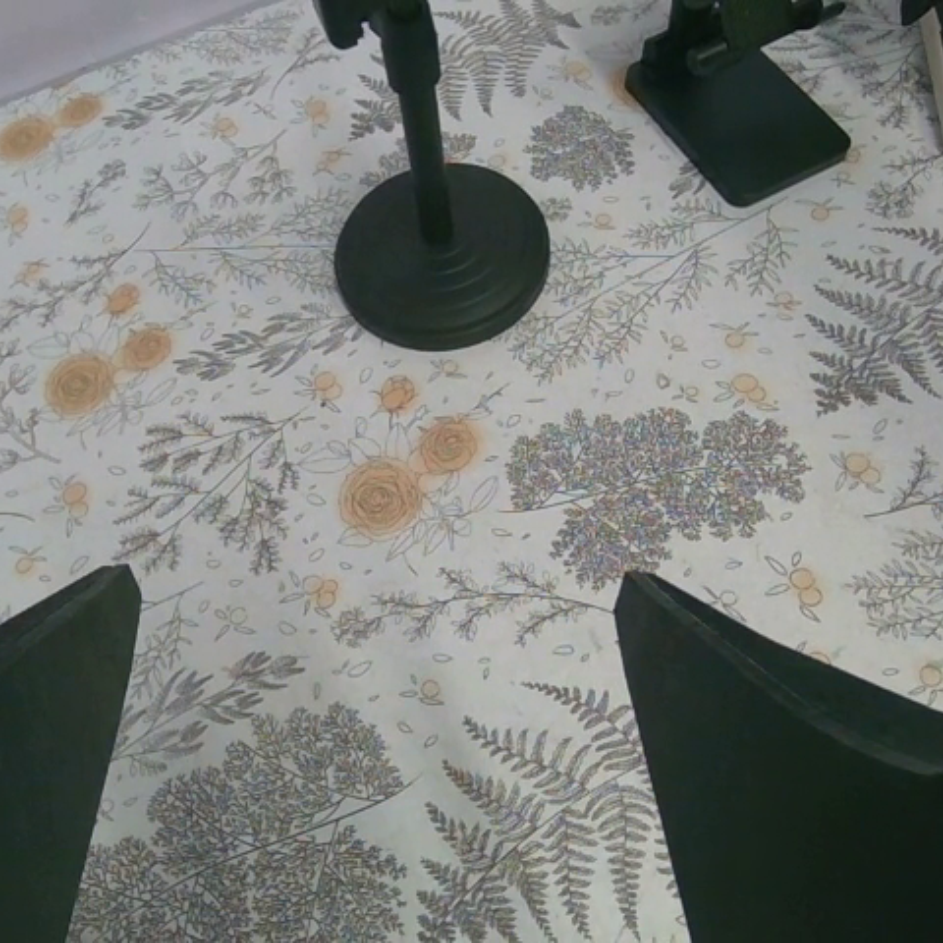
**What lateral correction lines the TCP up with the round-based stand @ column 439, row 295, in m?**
0.025 m right.

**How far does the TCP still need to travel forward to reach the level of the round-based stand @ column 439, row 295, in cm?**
26.1 cm.

